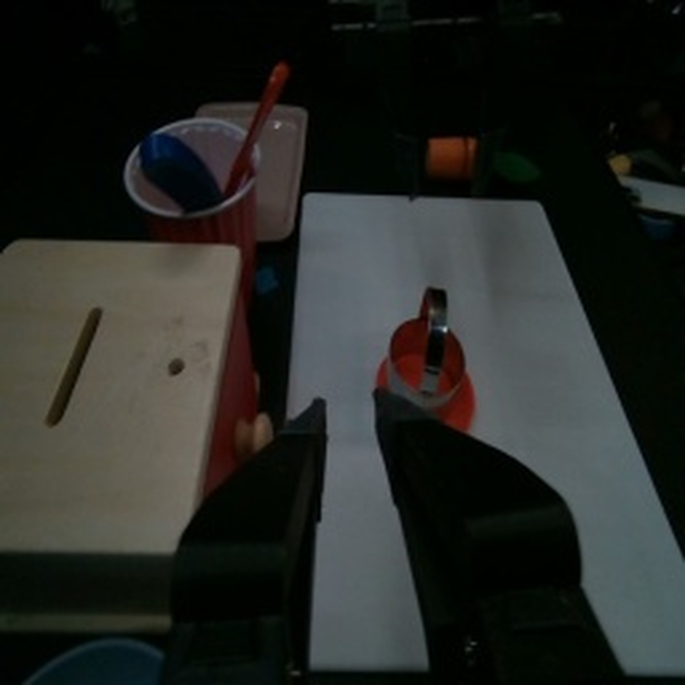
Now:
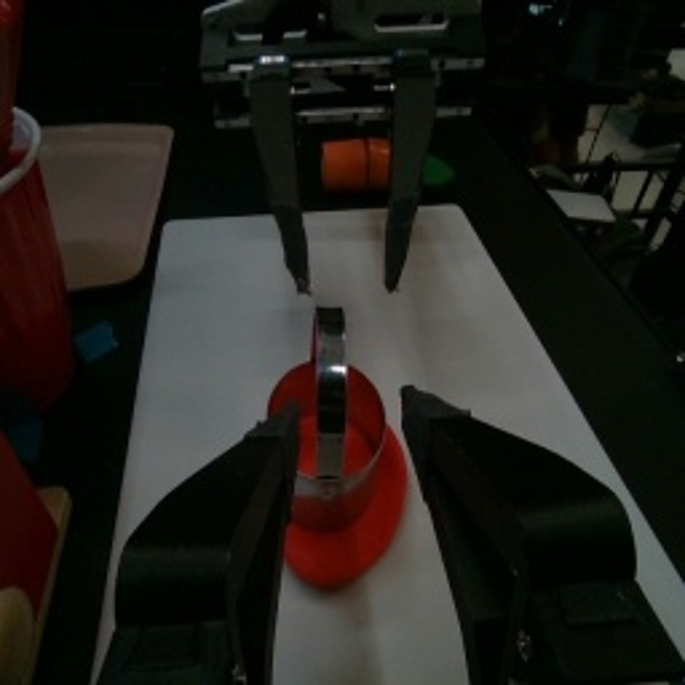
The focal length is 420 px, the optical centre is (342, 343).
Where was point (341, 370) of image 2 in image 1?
[443, 329]
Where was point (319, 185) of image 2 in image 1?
[424, 174]
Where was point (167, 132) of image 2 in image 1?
[303, 113]
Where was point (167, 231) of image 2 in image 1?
[308, 201]
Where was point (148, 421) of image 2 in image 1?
[302, 341]
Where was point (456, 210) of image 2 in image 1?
[537, 207]
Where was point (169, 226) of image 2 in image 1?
[310, 196]
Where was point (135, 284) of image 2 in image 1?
[287, 242]
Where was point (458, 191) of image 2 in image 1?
[541, 189]
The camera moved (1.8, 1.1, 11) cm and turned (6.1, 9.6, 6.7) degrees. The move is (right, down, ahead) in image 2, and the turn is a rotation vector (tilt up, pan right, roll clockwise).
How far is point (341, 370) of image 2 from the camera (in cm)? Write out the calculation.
Same point in image 1: (443, 329)
Lens distortion: small
With the camera's turn undone = (443, 329) rotated by (-6.1, -9.6, -6.7) degrees = (371, 366)
Disparity in x = 371 − 341 = 30 px
Pixels from centre = 371 − 342 = 29 px
Depth = (focal length × move right − pixels from centre × move ahead) ÷ disparity = (420 × 1.8 − 29 × 11) ÷ 30 = (756 − 319) ÷ 30 = 437 ÷ 30 = 14.6 cm
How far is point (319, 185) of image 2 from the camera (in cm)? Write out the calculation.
Same point in image 1: (424, 174)
Lens distortion: small, but non-square pixels can throw off triangulation
Estimated depth ≈ 39.4 cm
